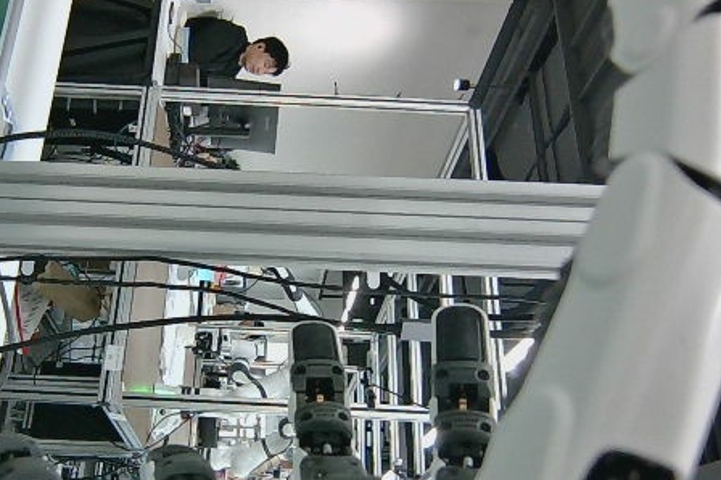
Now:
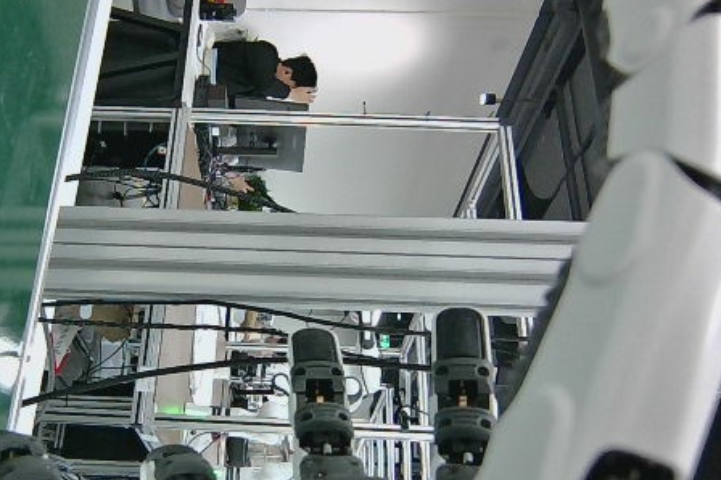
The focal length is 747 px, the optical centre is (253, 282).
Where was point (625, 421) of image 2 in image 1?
moved
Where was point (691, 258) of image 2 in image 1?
moved
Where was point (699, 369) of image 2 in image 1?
moved
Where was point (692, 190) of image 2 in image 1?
moved
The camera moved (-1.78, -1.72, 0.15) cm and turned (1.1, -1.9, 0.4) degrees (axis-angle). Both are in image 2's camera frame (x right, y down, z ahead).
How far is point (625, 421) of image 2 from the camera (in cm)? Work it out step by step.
In image 1: it moved, so can't triangulate
Estimated depth ≈ 12.8 cm
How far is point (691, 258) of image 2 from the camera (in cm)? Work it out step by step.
In image 1: it moved, so can't triangulate
Estimated depth ≈ 13.1 cm
